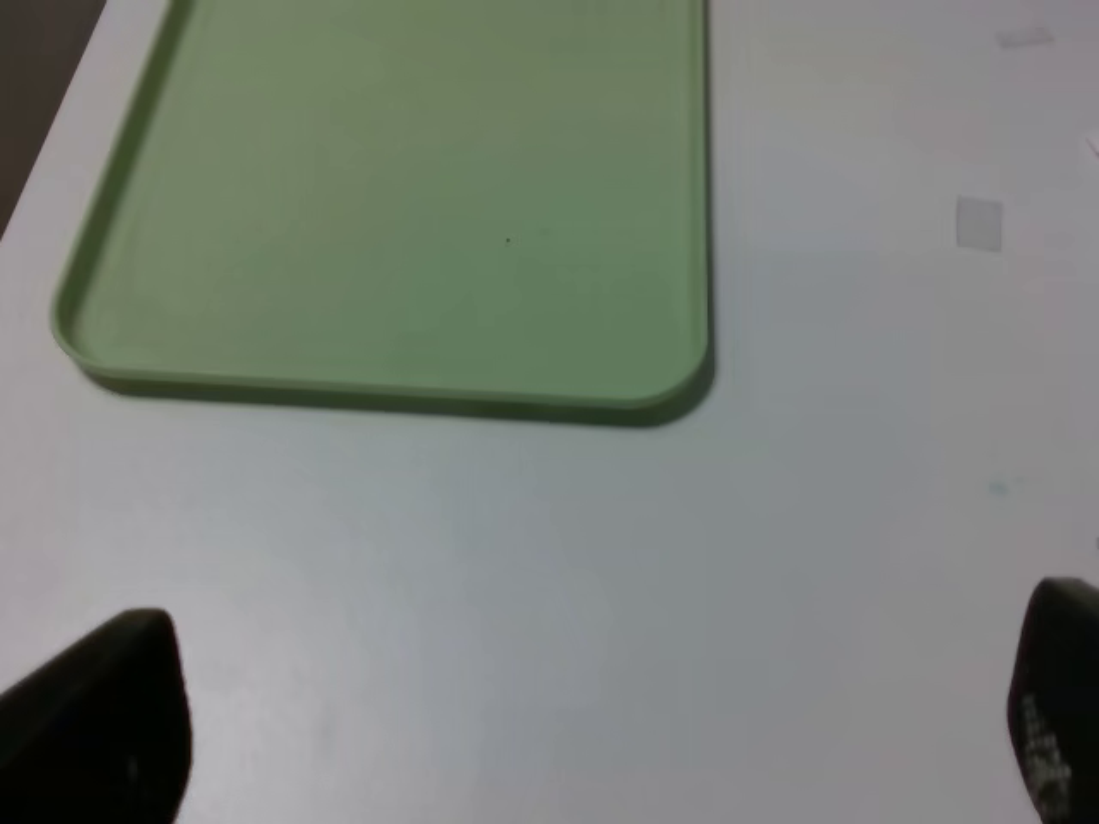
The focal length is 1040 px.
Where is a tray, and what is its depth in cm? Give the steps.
Position in the image: (387, 205)
Edges: (90, 212), (706, 212)
Size in the image = 706 - 90 = 616 px
Actual size: about 25.6 cm
Distance from the camera = focal length * actual size / size in the image = 1040 * 25.6 / 616 = 43.2 cm
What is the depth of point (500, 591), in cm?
35.8
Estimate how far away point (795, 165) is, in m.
0.46
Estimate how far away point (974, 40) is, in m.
0.50
